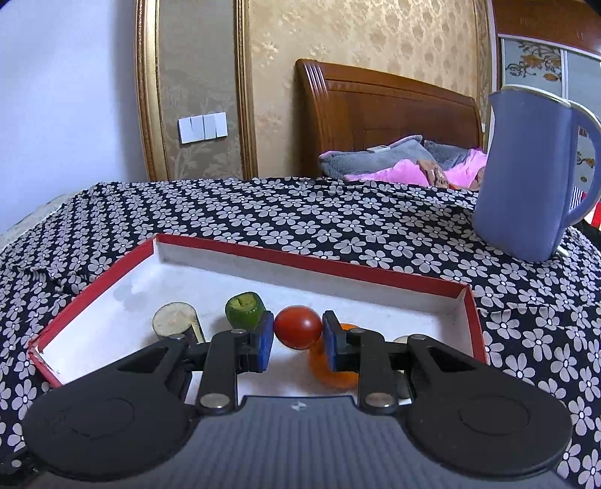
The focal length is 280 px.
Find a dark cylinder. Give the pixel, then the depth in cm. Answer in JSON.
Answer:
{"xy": [175, 319], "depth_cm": 17.8}

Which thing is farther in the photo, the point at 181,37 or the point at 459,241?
the point at 181,37

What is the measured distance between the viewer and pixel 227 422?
0.161 ft

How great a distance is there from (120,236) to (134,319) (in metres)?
0.215

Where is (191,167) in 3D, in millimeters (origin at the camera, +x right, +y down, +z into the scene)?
(-372, -292, 904)

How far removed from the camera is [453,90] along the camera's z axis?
163.4cm

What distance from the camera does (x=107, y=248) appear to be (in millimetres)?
330

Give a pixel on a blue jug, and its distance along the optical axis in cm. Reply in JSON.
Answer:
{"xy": [526, 173], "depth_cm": 26.0}

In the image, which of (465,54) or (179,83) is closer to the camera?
(179,83)

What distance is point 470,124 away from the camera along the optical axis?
1.712 meters

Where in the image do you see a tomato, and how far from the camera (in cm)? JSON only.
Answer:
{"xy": [298, 326], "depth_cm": 13.1}

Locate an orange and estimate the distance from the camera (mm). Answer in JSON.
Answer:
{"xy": [338, 380], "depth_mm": 150}

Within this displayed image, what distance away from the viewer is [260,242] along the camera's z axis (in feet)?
1.109

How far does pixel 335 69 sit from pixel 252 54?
0.374 m

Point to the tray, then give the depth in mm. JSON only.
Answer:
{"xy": [301, 263], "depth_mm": 241}

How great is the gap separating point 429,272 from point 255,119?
0.942m

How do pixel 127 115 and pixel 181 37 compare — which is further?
pixel 127 115

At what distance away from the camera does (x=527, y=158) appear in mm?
253

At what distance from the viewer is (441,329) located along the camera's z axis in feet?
0.657

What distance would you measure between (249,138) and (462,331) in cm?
97.1

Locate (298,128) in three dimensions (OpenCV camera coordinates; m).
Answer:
(0.004, -0.518, 1.114)

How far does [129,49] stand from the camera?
64.7 centimetres
